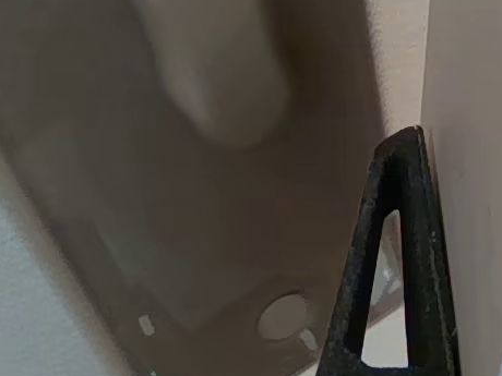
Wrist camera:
* **distance the spot at pixel (x=85, y=16) to the brownish lock plate @ (x=82, y=141):** 2.6 centimetres
* **camera proximity the spot at pixel (x=119, y=369) vs the brownish lock plate @ (x=82, y=141):** the brownish lock plate @ (x=82, y=141)
* **measured depth of the spot at pixel (x=151, y=209):** 16.5 centimetres
* **the spot at pixel (x=163, y=68) depth value:** 14.6 centimetres
* **viewer distance to the spot at pixel (x=85, y=16):** 13.6 centimetres
